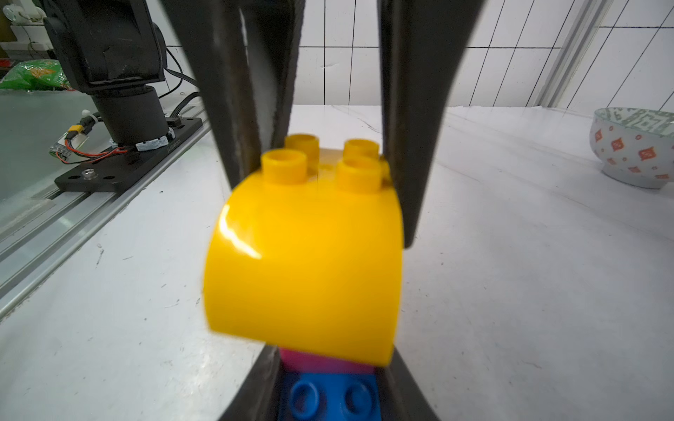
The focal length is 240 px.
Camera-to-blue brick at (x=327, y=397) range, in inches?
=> approximately 2.7 inches
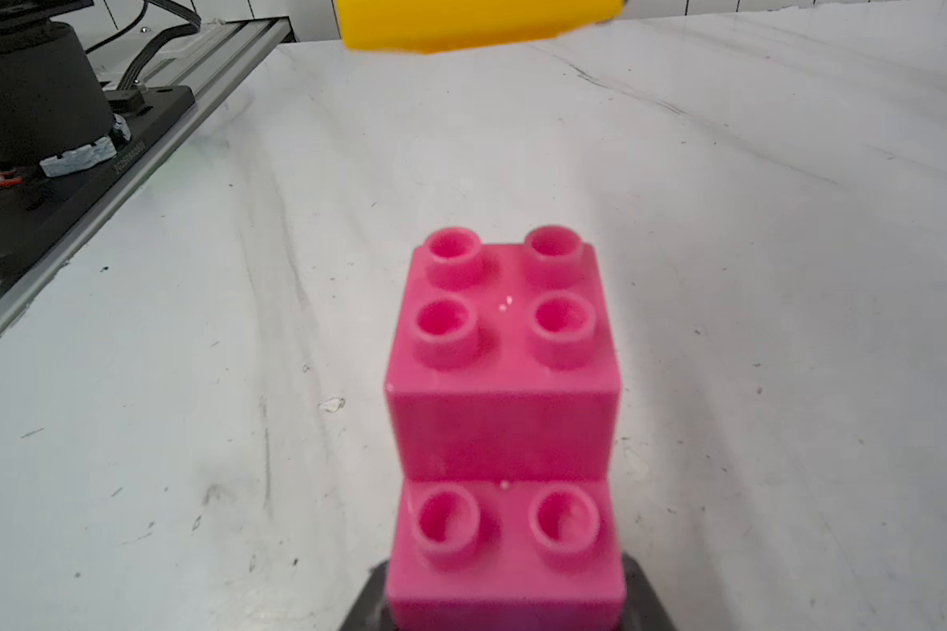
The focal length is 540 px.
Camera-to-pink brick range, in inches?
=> approximately 2.8 inches
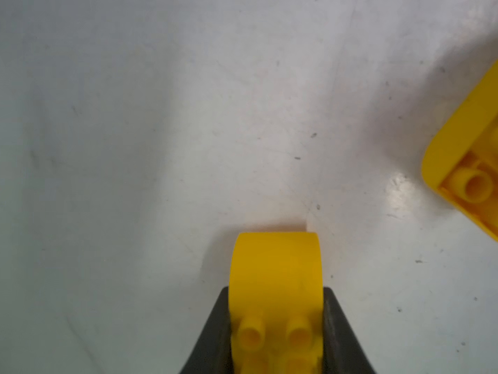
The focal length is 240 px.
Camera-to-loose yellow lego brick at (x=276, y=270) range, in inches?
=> approximately 2.9 inches
